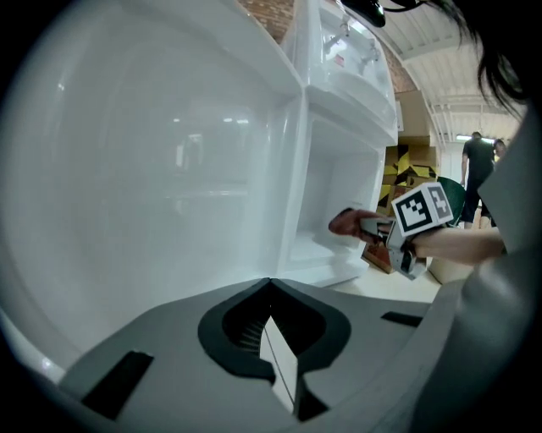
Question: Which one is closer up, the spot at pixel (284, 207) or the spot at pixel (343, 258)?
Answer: the spot at pixel (284, 207)

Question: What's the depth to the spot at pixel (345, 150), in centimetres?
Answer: 31.0 cm

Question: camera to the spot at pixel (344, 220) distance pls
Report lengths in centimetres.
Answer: 32.2 cm

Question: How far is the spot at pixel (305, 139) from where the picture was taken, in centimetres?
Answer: 18.2 cm

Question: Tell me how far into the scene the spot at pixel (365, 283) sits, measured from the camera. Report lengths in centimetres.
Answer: 30.7 cm

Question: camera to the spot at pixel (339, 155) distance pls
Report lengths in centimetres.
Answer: 35.4 cm

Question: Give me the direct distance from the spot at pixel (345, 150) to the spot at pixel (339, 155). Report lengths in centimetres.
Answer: 4.5 cm

